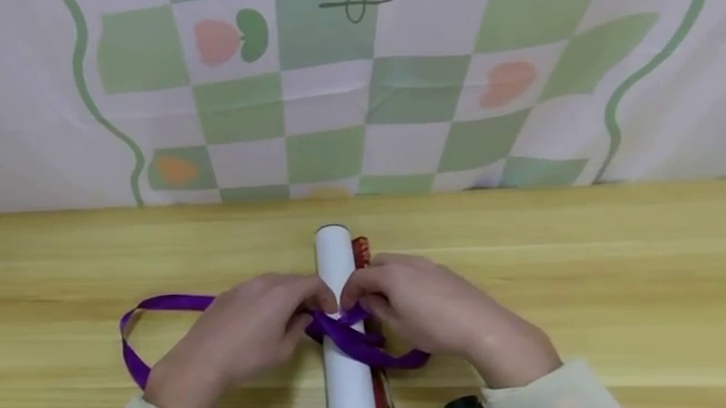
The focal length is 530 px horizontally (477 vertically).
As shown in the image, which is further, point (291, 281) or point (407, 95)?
point (407, 95)

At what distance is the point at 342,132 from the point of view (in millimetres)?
583

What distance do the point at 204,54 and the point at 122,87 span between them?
0.088m

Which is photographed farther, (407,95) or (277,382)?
(407,95)

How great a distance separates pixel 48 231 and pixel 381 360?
450 millimetres

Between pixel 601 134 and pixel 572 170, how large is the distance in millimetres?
58

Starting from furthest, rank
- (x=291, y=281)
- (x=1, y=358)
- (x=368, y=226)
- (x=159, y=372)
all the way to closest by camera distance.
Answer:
1. (x=368, y=226)
2. (x=1, y=358)
3. (x=291, y=281)
4. (x=159, y=372)

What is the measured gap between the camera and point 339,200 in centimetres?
67.3

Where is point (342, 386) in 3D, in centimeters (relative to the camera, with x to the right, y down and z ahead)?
(-1.6, 17.0, 44.7)

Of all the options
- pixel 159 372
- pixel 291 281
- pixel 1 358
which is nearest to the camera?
pixel 159 372

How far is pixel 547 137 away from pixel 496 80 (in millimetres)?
127

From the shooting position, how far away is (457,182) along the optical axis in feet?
2.252

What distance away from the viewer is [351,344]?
1.556ft

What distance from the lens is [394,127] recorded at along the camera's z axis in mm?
587

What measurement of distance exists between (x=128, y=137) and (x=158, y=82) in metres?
0.092

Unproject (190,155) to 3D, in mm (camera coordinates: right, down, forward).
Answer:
(-189, -62, 570)

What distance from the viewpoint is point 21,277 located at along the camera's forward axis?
1.794 feet

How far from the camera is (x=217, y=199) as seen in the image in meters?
0.649

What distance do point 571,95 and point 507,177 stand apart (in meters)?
0.128

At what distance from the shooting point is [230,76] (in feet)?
1.603

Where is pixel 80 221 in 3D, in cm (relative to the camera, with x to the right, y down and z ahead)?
(-36.3, 2.3, 62.8)

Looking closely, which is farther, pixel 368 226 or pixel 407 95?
pixel 368 226

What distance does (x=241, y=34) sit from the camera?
454 millimetres
